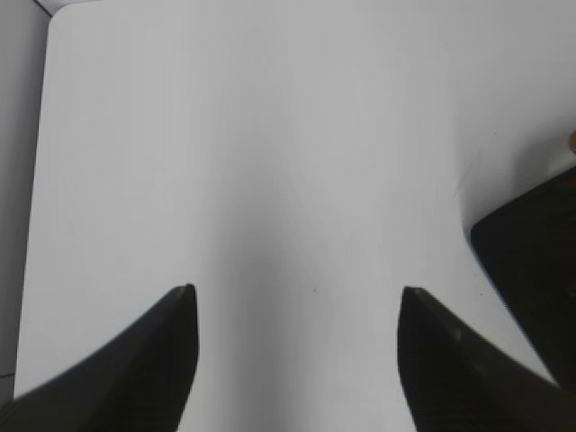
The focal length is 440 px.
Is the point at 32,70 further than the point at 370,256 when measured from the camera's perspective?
Yes

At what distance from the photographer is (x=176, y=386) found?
0.103 metres

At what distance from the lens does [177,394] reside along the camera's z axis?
104 mm

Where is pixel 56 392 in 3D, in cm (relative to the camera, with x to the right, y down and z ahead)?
(-3.7, 3.1, 7.1)

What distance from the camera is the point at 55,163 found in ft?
1.519

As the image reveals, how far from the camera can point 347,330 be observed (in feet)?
1.272

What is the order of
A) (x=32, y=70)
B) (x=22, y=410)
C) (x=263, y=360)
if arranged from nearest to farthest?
(x=22, y=410) → (x=263, y=360) → (x=32, y=70)

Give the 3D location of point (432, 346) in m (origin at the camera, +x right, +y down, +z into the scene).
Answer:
(0.030, 0.030, 0.094)

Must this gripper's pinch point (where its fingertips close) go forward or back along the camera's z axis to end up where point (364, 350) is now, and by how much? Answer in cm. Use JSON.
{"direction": "forward", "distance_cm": 26.2}

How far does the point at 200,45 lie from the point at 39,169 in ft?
0.695

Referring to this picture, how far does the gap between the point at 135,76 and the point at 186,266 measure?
213mm

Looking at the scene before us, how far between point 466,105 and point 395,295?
190 millimetres

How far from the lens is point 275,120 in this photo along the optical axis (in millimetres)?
442

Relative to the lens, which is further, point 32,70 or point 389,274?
point 32,70

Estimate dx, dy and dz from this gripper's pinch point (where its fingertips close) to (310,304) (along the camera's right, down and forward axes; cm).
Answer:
(1.7, 6.1, 27.6)

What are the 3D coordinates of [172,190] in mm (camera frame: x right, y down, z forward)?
(-115, -11, 439)

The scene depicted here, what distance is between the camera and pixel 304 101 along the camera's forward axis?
17.42 inches

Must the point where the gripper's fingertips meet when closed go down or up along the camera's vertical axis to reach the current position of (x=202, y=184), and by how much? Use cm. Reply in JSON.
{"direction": "up", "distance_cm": 4.8}

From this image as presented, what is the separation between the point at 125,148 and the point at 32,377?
0.761 ft

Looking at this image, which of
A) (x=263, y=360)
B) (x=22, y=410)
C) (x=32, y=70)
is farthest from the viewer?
(x=32, y=70)

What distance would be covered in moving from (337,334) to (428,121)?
21.4 cm

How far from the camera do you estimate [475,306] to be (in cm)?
37.9

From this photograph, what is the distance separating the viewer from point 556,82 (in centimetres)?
41.1

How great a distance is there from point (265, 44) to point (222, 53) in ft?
0.149

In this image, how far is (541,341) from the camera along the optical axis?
1.141 ft

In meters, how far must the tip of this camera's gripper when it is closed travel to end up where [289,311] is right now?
0.285

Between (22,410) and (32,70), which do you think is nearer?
(22,410)
